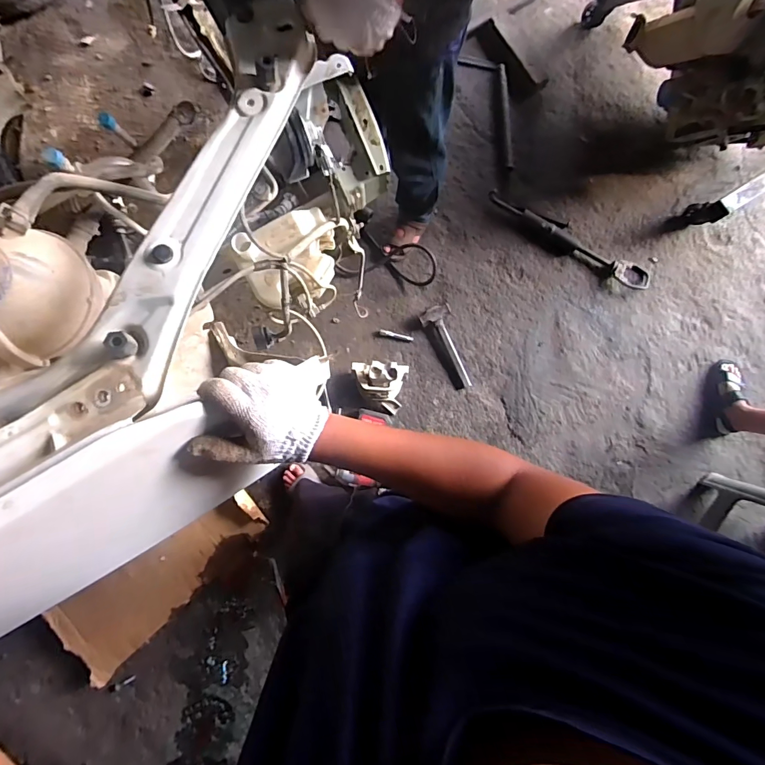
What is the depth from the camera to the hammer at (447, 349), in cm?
147.9
